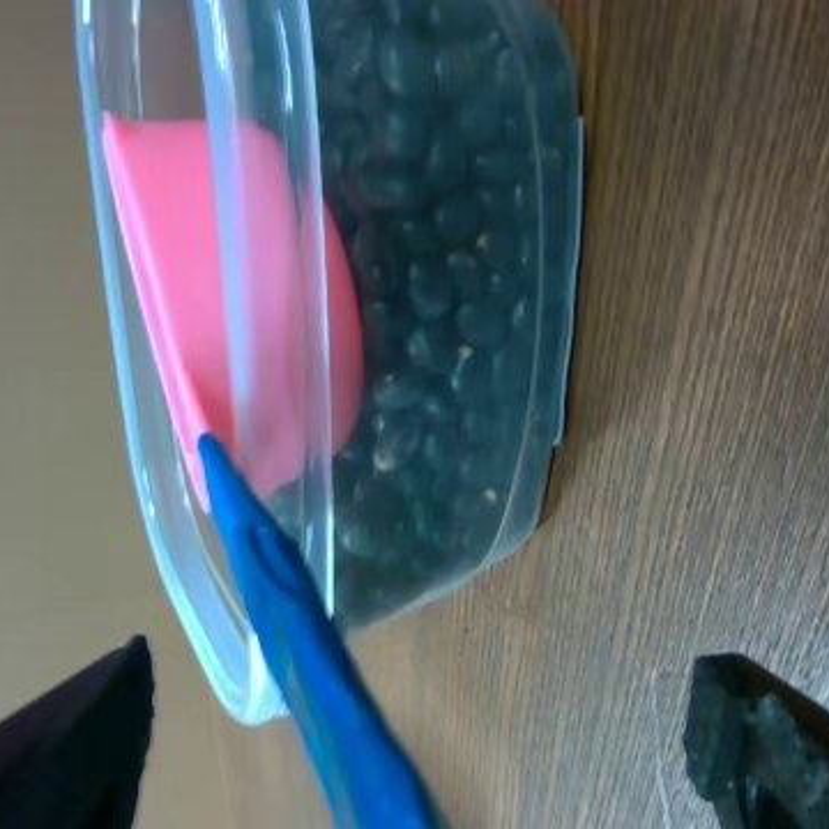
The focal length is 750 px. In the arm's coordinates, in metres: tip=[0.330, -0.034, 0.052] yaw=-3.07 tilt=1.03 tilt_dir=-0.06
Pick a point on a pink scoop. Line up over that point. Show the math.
Pink scoop: at (187, 346)
Spot straight below the gripper: (758, 559)
Gap right in the image ~ -0.043 m
Gap up in the image ~ 0.037 m
Image right, in the arm's axes = (cos(yaw), sin(yaw)) = (cos(-3.07), sin(-3.07)) = (-0.997, -0.072)
Image up, in the arm's axes = (-sin(yaw), cos(yaw)) = (0.072, -0.997)
Move = gap right * image right + gap up * image up = -0.043 * (-0.997, -0.072) + 0.037 * (0.072, -0.997) = (0.046, -0.034) m
Target = tip + move = (0.330, -0.034) + (0.046, -0.034) = (0.376, -0.068) m
Length of the move = sqrt(0.046**2 + (-0.034)**2) = 0.057 m
Lined up before the move (within 0.02 m)? 0.057 >= 0.02, so no
